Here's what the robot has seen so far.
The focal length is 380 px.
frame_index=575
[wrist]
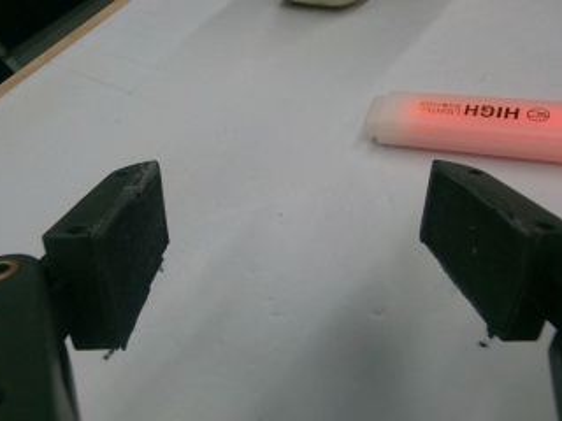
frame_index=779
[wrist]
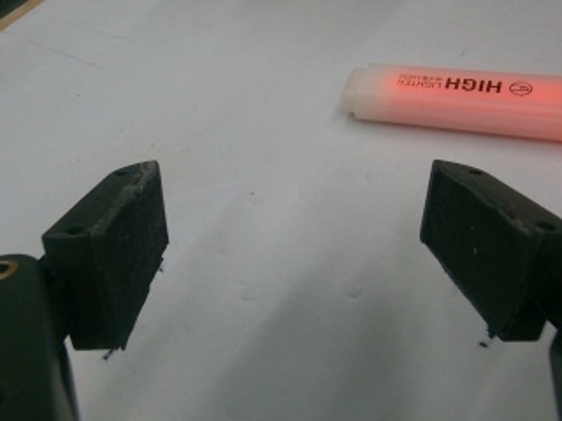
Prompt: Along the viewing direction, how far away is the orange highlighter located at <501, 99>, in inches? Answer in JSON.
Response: {"result_in": 5.3}

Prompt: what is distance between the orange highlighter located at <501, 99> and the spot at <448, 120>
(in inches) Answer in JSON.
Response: {"result_in": 0.7}

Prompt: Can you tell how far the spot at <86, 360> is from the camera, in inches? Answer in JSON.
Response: {"result_in": 5.2}

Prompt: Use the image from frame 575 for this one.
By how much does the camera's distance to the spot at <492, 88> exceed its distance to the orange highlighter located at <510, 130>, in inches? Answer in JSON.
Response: {"result_in": 1.3}

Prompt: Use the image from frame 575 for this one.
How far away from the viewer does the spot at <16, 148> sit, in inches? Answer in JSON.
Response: {"result_in": 10.7}

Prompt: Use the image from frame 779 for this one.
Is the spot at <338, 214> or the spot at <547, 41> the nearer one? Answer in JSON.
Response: {"result": "spot at <338, 214>"}

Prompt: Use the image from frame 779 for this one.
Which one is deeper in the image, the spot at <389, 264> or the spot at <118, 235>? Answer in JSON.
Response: {"result": "spot at <389, 264>"}

